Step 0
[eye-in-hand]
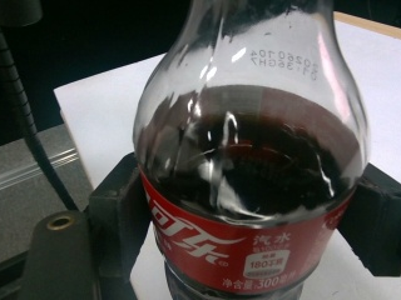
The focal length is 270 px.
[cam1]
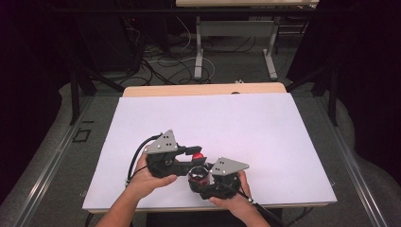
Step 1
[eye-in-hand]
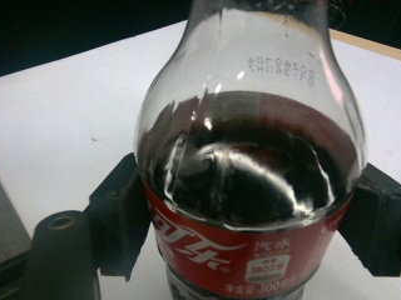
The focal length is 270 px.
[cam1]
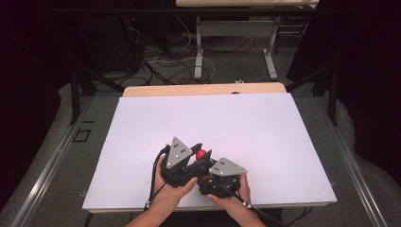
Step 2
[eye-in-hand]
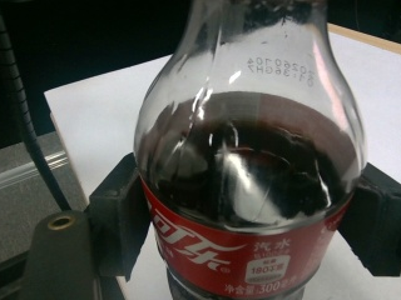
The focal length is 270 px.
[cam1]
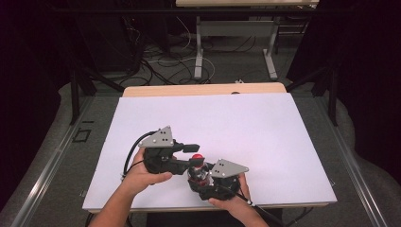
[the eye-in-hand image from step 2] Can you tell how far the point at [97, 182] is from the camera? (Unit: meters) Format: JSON {"estimate_m": 0.259}
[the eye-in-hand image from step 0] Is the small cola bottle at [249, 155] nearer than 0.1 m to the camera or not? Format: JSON {"estimate": true}
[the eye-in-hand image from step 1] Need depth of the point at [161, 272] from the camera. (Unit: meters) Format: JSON {"estimate_m": 0.180}
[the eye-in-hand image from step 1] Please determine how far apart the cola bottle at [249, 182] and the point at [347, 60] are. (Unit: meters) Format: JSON {"estimate_m": 0.407}
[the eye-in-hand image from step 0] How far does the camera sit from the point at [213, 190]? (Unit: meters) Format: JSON {"estimate_m": 0.061}
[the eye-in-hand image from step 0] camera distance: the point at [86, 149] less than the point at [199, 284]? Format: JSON {"estimate": false}
